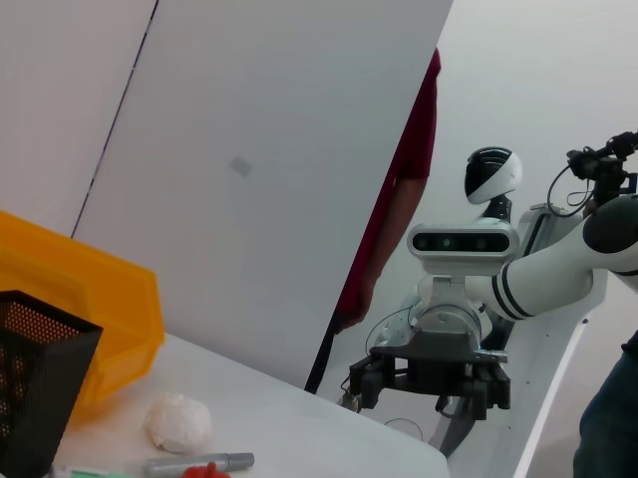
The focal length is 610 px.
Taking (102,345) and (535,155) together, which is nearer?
(102,345)

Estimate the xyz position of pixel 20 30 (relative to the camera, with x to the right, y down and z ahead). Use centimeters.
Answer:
(-29.6, -21.5, 62.2)

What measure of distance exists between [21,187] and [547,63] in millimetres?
2337

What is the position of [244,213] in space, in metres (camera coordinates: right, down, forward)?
(-0.098, -0.041, 0.875)

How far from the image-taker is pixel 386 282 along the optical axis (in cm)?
255.2

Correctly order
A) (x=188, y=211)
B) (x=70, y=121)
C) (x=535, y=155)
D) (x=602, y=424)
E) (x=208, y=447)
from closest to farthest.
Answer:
1. (x=208, y=447)
2. (x=70, y=121)
3. (x=188, y=211)
4. (x=602, y=424)
5. (x=535, y=155)

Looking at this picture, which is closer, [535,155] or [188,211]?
[188,211]

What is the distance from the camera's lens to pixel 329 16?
85.4cm

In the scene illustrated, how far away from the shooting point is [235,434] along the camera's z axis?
0.605 meters

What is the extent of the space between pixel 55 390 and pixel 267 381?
0.441 meters

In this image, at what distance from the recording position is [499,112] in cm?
253.7

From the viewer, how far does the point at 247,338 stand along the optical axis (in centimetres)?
87.6

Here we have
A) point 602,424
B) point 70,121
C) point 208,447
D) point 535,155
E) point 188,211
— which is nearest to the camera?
point 208,447

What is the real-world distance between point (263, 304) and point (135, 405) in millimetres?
313

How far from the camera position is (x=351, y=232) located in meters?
0.866

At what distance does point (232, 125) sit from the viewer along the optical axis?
874mm

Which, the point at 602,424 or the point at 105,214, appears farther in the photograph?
the point at 602,424

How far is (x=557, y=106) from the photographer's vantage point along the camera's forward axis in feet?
8.307

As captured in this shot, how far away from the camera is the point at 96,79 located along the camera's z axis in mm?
799

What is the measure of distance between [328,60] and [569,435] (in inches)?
99.47

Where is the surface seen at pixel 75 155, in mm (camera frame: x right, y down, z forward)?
(-319, -116, 825)

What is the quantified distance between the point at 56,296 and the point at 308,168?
0.456m

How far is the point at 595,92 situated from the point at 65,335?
8.475 feet
